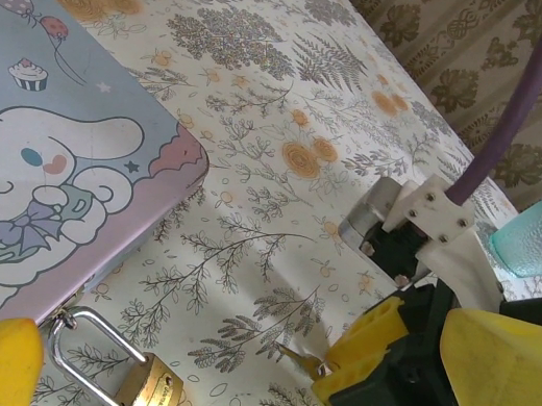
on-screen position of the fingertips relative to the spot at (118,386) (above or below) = above
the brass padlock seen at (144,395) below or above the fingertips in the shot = below
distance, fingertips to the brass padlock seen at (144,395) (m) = 0.100
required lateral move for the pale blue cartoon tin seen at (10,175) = left
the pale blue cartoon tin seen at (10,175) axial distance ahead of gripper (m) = 0.054
